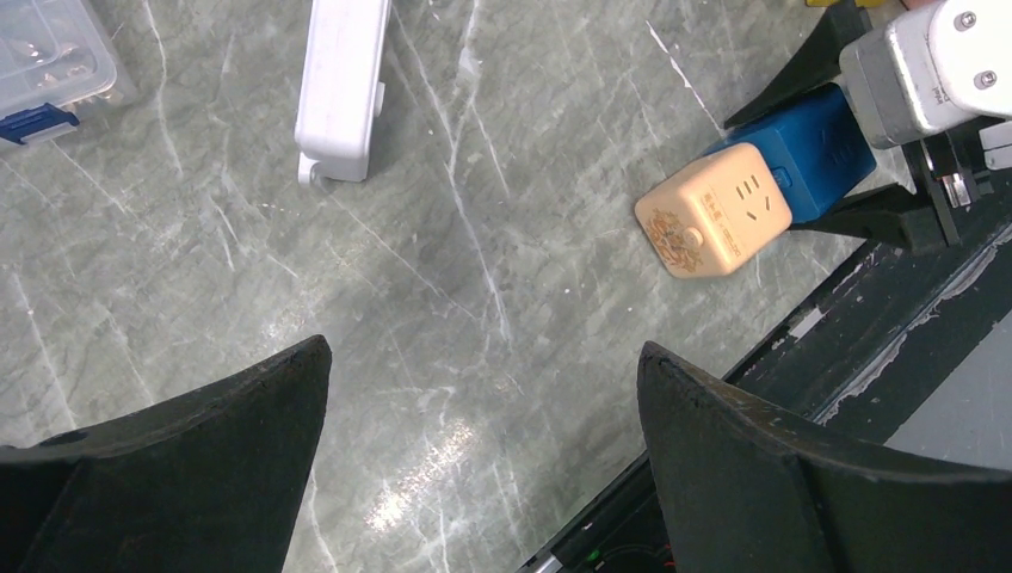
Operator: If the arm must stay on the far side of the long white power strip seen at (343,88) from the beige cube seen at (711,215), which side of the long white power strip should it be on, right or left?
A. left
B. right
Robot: A. left
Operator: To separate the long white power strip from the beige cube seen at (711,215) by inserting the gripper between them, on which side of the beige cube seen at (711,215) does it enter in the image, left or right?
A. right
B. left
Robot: B. left
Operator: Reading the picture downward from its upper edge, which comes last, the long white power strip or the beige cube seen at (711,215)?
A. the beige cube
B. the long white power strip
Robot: A. the beige cube
